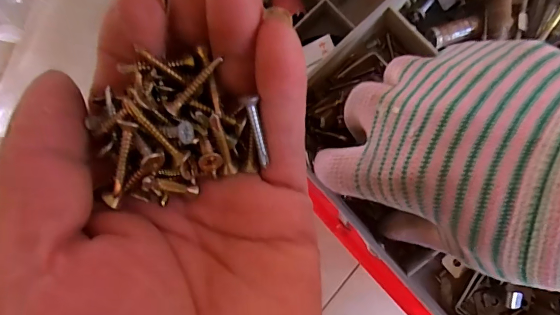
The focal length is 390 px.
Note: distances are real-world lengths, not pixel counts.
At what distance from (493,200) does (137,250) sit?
0.125 metres

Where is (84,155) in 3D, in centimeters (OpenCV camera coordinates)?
(-6.1, -0.1, 12.1)

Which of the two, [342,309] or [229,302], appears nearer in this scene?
[229,302]

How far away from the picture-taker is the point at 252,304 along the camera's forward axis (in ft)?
0.395

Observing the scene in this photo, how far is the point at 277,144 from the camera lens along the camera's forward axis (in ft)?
0.439

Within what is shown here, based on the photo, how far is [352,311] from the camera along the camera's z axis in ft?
1.671

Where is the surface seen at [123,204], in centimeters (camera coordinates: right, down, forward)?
(-5.2, 1.6, 12.8)

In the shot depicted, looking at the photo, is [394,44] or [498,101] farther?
[394,44]

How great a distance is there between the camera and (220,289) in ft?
0.407

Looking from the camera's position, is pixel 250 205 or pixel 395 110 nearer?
pixel 250 205

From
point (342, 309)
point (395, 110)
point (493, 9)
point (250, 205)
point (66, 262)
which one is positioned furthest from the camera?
point (342, 309)

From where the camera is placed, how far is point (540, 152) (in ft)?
0.452

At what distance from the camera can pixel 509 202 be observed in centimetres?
14.0

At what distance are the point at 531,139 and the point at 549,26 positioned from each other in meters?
0.131

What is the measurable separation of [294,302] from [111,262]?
5.7cm

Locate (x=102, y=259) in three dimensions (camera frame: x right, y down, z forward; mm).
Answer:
(-49, 28, 106)

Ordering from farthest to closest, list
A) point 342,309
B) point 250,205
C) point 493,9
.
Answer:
point 342,309 > point 493,9 > point 250,205

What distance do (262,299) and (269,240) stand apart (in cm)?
2.0

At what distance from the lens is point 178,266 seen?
0.122 m

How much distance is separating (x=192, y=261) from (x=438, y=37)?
7.79 inches

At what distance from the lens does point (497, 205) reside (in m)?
0.142

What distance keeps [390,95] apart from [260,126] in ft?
0.264

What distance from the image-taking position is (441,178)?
151 millimetres
